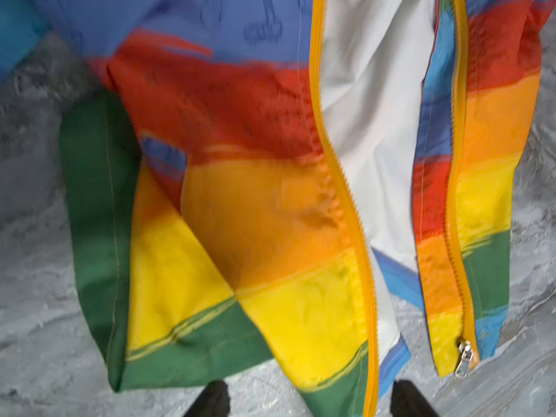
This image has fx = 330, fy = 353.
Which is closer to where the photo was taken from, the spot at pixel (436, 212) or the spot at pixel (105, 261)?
spot at pixel (105, 261)
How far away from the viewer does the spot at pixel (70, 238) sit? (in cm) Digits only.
20.2
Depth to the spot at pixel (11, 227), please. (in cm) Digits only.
19.7
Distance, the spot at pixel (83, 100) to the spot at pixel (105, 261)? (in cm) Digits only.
8.7
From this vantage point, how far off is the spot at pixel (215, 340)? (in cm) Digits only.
20.7
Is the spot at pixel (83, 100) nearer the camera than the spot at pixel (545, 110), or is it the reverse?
spot at pixel (83, 100)
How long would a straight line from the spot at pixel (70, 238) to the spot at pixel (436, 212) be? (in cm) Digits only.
24.4
